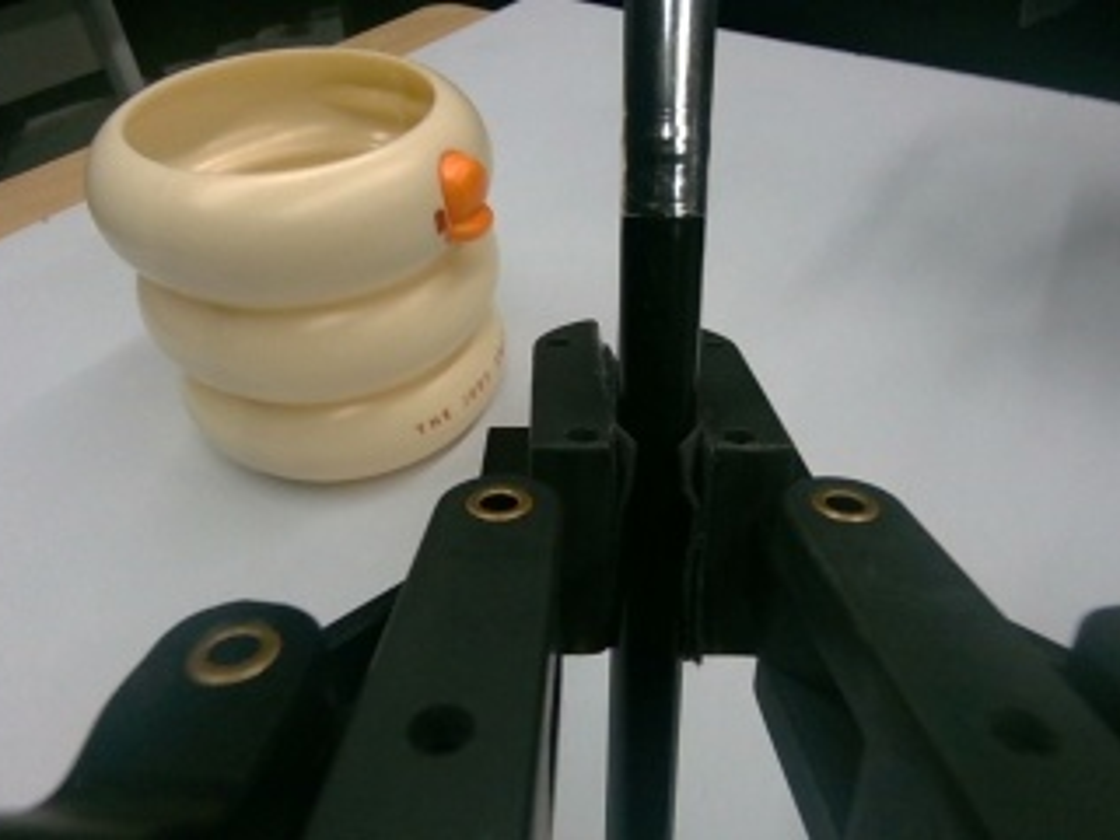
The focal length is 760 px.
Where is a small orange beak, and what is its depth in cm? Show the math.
Pixel: (467, 218)
Endpoints: (463, 155), (463, 239)
Apparent span = 239 - 155 = 84 px
True span ≈ 2.0 cm
Depth = focal length · true span / apparent span = 760 · 2.0 / 84 = 18.1 cm
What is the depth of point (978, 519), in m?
0.228
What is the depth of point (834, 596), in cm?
6.0
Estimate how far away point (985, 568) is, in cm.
21.5
